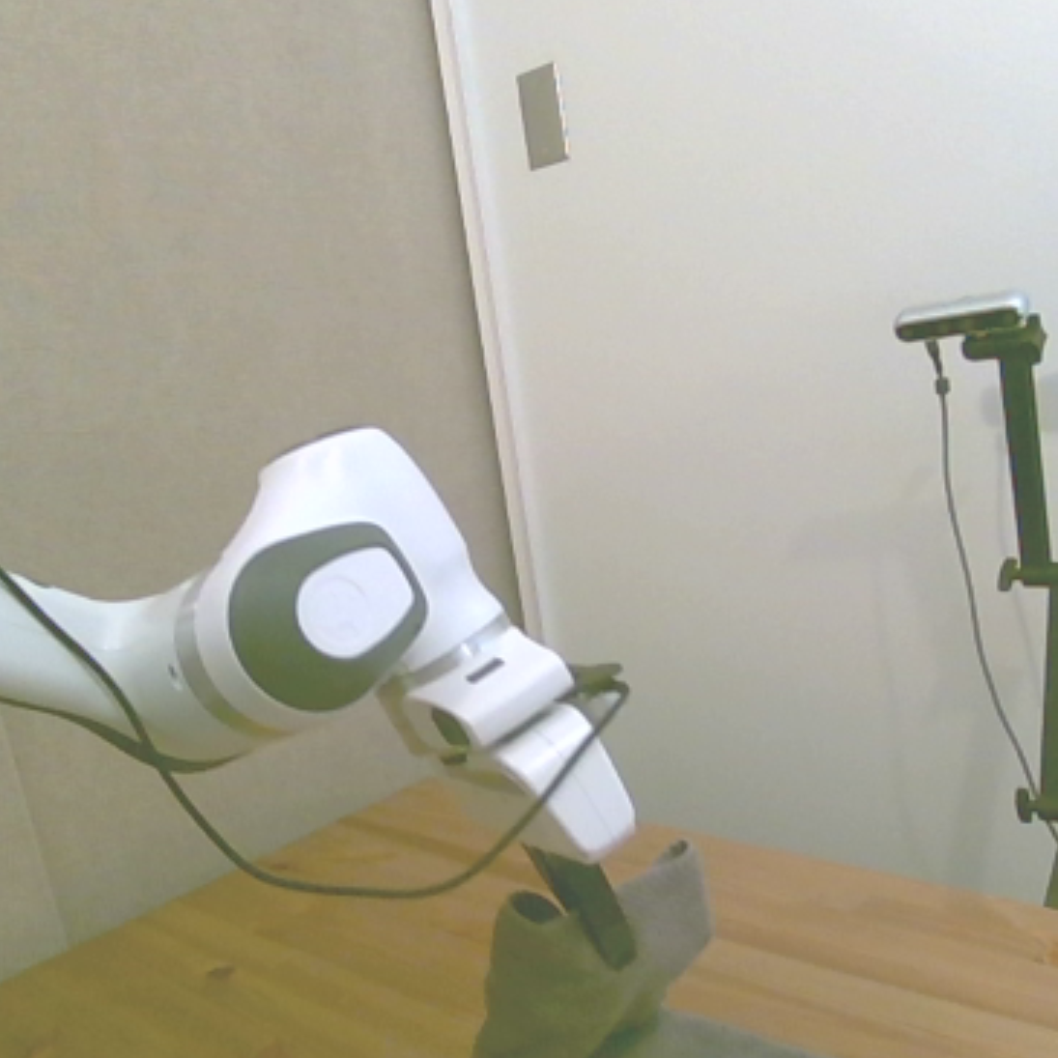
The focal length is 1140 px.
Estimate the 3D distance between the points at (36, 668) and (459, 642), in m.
0.208
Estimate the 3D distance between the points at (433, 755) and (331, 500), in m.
0.206
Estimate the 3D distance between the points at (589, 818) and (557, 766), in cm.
3.2
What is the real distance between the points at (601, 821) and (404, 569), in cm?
16.4
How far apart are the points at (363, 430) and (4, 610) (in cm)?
19.8
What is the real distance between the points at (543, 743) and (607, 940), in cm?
16.8
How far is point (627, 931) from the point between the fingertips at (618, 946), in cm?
1.3
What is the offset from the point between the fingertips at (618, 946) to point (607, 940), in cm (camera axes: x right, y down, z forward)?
-0.7, -0.7, -1.3
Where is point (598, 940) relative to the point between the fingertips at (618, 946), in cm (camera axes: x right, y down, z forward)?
-1.2, -0.8, -1.6
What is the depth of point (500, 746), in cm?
58.2
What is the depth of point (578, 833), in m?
0.583
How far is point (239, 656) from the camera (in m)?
0.528
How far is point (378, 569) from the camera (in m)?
0.566
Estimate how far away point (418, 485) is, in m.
0.624
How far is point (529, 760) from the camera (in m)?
0.578
